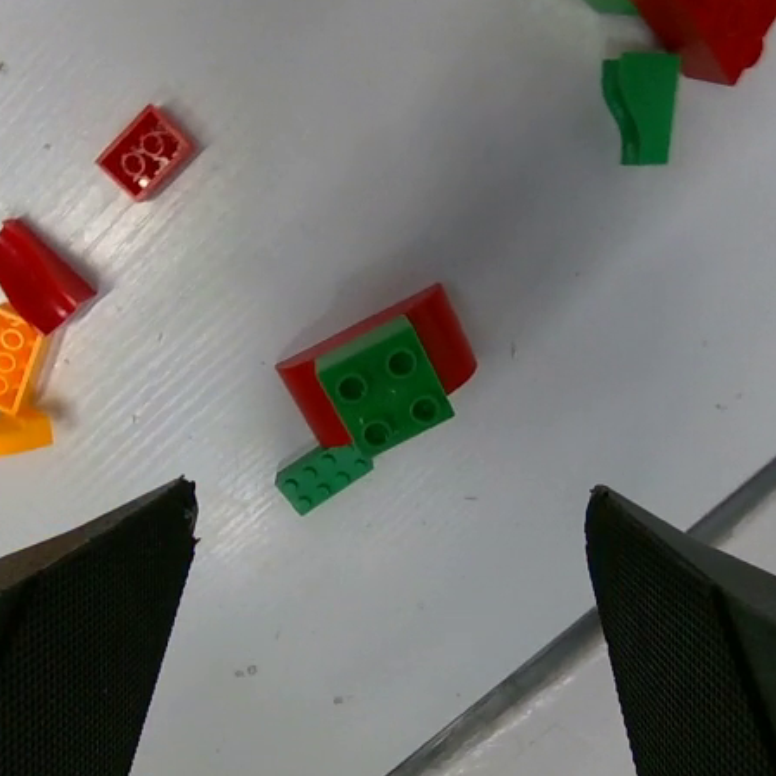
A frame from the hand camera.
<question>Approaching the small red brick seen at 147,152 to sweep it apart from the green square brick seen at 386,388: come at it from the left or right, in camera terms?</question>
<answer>right</answer>
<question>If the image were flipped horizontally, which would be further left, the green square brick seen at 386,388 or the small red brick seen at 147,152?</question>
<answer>the green square brick</answer>
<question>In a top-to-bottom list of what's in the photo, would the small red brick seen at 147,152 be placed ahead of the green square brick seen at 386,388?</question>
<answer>yes</answer>
